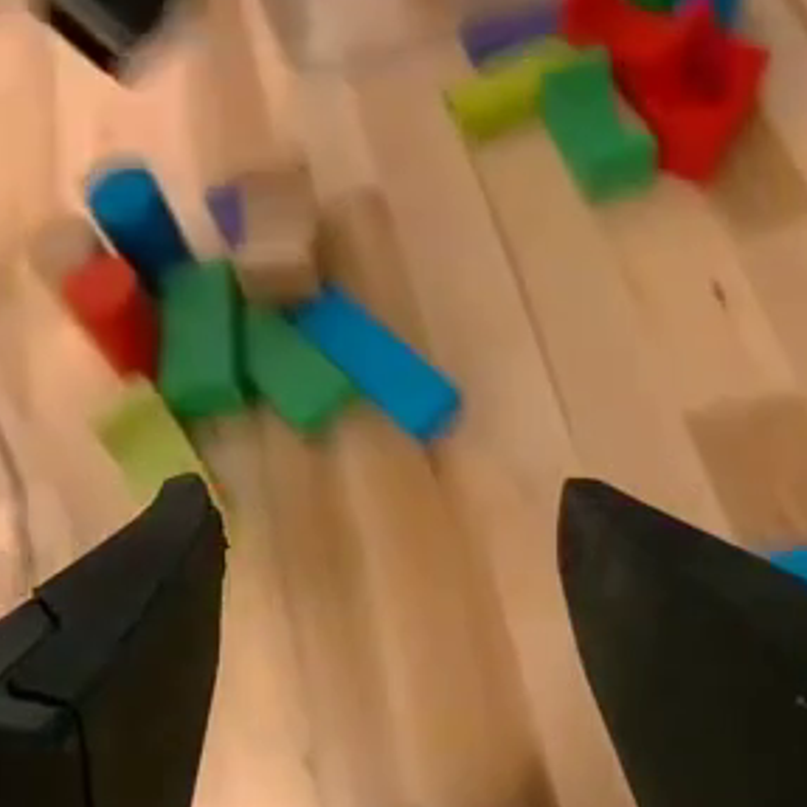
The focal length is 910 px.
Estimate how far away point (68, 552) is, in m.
0.37
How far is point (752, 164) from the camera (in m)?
0.40
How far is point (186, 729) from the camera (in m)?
0.09
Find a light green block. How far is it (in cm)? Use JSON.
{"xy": [496, 97], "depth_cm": 42.6}
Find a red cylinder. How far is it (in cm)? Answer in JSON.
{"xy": [102, 291], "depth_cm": 35.4}
